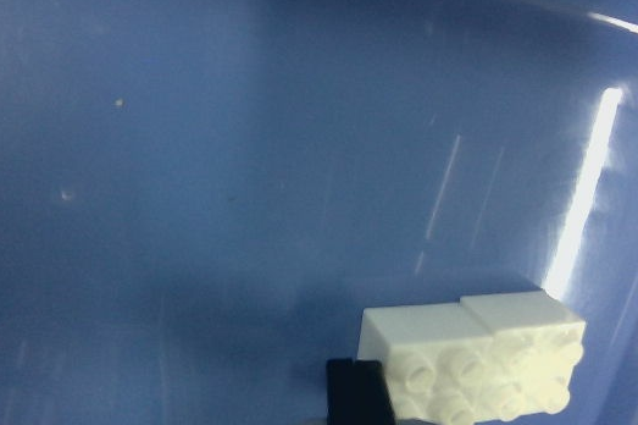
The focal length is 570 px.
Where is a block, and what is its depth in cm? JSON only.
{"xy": [472, 360], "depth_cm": 15.6}
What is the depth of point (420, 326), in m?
0.160
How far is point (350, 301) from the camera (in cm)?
16.6
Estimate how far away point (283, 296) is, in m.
0.159
